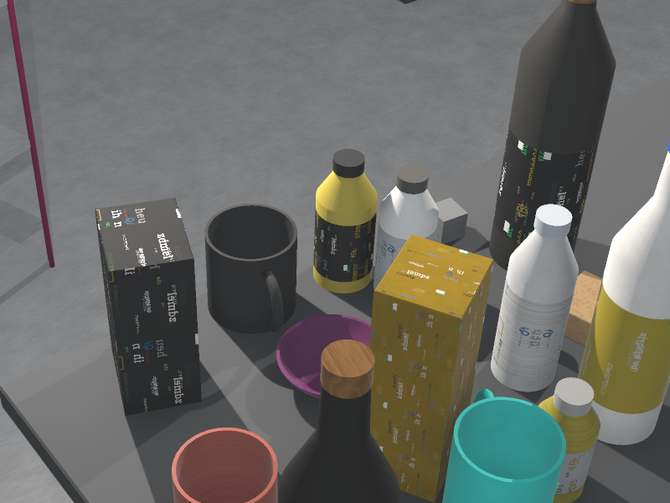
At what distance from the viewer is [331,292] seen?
1.121 meters

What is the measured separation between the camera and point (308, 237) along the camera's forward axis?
224.4 centimetres

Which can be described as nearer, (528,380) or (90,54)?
(528,380)

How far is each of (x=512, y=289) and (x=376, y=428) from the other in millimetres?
177

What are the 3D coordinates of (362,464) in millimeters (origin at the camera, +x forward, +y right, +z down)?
(658, 16, 125)

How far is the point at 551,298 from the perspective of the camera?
0.953m

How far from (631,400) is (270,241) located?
377 millimetres

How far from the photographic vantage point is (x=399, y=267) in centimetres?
83.3

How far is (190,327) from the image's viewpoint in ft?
3.082

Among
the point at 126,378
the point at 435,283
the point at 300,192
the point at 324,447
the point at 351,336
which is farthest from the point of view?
the point at 300,192

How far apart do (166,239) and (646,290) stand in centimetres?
38.5

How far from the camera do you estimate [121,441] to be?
37.85 inches

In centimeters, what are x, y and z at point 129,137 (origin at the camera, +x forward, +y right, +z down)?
(249.7, -46.0, -25.6)

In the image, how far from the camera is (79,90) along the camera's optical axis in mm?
2642

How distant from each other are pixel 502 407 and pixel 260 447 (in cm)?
19.4

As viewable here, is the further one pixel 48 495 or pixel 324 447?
pixel 48 495

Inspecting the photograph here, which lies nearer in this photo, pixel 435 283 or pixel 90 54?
pixel 435 283

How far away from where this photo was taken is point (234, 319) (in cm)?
106.2

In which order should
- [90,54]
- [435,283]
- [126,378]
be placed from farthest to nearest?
[90,54]
[126,378]
[435,283]

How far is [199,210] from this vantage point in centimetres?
230.0

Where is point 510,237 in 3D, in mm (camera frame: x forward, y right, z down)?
(1133, 178, -14)

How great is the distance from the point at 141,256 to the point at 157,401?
0.155 meters

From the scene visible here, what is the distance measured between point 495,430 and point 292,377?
0.655 feet
